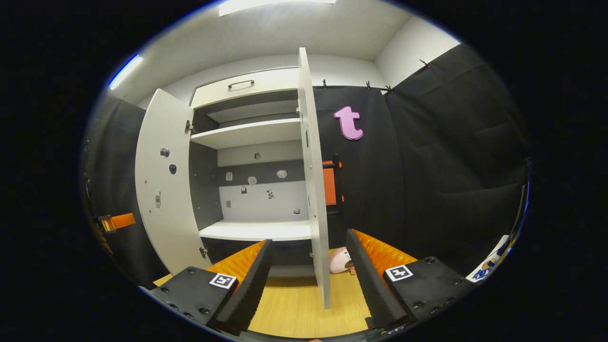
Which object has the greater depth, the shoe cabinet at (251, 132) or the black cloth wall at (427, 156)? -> black cloth wall
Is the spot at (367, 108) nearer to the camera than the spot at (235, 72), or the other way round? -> spot at (367, 108)
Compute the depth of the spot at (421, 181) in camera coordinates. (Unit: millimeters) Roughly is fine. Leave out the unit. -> 804
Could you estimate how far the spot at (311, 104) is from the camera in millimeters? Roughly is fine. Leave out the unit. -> 252
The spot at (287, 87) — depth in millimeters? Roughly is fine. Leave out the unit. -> 505
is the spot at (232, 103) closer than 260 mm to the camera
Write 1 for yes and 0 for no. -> 0
